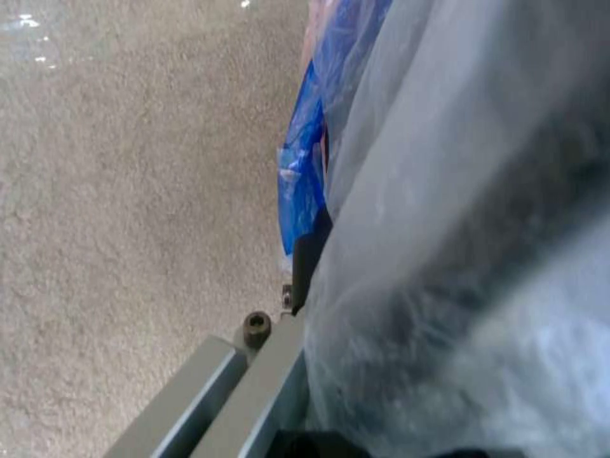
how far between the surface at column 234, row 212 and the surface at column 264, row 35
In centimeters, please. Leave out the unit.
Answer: 13.3
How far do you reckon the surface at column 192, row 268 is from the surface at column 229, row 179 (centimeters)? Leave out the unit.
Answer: 7.3
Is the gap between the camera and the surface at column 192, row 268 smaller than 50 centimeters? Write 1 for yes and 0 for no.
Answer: 1
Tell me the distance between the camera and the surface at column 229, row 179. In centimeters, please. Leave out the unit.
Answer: 30.1
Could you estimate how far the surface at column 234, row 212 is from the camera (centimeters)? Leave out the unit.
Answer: 30.5
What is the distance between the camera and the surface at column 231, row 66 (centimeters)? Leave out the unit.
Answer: 29.3
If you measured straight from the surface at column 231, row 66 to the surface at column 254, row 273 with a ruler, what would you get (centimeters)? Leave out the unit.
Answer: 15.3
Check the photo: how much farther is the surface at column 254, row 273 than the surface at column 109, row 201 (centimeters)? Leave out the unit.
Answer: 4.9
